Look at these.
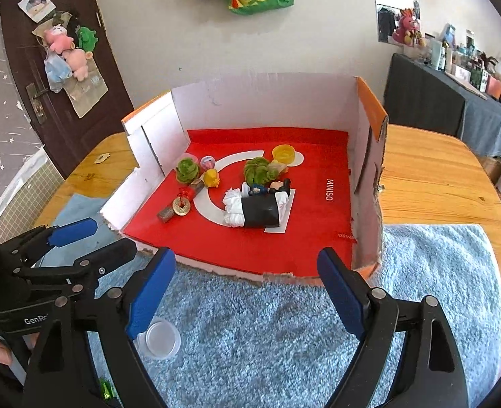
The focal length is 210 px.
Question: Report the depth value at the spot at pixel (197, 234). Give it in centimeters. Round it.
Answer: 21

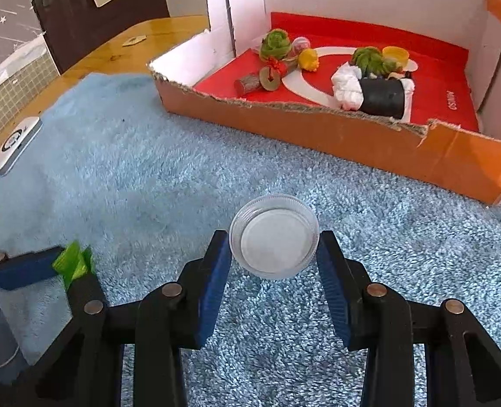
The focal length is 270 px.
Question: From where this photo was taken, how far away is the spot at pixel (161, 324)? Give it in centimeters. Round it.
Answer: 7

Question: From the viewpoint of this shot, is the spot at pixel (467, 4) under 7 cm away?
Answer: no

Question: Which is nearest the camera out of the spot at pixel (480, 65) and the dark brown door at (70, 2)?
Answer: spot at pixel (480, 65)

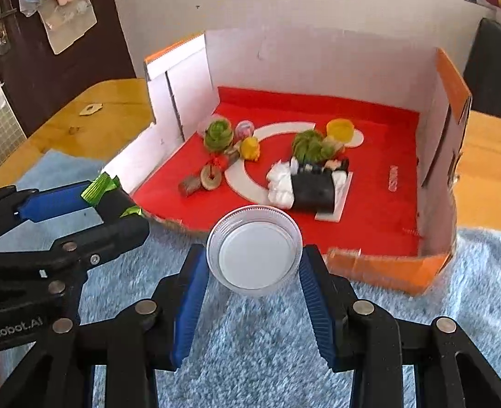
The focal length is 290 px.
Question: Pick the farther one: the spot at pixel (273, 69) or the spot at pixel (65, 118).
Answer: spot at pixel (65, 118)

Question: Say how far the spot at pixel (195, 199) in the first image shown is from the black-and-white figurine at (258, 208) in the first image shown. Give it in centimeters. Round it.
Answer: 9

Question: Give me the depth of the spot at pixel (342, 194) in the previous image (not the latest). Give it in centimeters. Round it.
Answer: 15

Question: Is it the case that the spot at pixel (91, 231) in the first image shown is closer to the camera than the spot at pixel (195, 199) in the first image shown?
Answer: yes

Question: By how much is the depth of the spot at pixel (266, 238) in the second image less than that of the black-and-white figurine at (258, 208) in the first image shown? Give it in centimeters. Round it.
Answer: 7

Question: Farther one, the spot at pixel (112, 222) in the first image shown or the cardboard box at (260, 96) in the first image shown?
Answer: cardboard box at (260, 96) in the first image shown

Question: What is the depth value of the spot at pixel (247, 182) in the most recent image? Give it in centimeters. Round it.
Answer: 27

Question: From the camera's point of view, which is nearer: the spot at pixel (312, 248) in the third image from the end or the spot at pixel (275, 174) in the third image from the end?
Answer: spot at pixel (312, 248) in the third image from the end

